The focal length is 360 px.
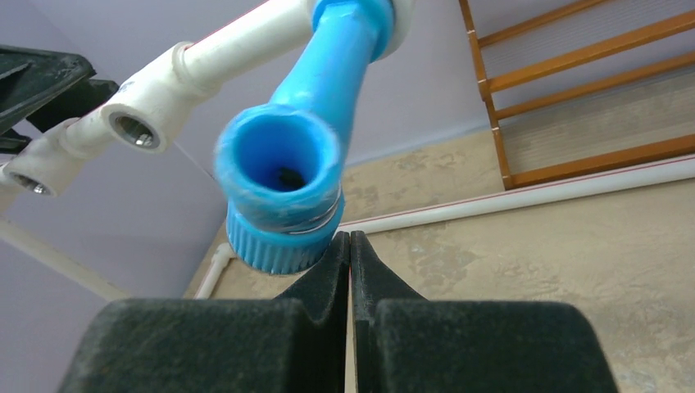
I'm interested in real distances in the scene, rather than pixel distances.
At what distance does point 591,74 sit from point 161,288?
88.6cm

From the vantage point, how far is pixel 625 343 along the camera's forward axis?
13.12 inches

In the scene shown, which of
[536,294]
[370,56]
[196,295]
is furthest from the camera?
[196,295]

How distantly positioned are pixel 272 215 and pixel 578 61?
0.455 m

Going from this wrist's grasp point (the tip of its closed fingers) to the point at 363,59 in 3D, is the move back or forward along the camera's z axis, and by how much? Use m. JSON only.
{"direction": "back", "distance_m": 0.049}

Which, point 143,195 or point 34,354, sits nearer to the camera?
point 34,354

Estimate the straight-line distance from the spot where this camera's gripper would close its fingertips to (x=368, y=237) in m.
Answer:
0.453

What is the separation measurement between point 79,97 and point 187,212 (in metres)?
0.558

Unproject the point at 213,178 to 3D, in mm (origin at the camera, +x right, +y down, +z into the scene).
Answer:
(-365, -63, 923)

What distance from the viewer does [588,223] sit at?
42.6 centimetres

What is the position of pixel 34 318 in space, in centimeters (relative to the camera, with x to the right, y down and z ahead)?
(-51.2, 18.6, 56.4)

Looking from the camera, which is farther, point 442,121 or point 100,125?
point 442,121

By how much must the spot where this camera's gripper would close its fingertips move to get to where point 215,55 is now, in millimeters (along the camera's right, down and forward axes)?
(-71, -92, 36)

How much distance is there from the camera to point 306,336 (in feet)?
0.137

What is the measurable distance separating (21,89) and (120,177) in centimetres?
53.9

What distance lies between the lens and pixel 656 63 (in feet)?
1.690

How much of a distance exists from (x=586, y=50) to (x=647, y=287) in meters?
0.265

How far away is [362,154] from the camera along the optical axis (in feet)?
2.491

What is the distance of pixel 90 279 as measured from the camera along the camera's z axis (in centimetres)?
50.7

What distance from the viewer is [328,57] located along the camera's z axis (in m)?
0.091

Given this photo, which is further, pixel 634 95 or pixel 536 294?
pixel 634 95

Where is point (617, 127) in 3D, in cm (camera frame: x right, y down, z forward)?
(37.2, -10.6, 49.7)

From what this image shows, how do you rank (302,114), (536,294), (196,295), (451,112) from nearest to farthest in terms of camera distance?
(302,114), (536,294), (451,112), (196,295)

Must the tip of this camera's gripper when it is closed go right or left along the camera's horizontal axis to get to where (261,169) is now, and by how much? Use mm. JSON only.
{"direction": "left", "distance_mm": 18}

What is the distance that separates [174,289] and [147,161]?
287 millimetres

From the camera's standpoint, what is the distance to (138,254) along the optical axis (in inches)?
28.39

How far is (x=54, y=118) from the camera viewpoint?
0.304 m
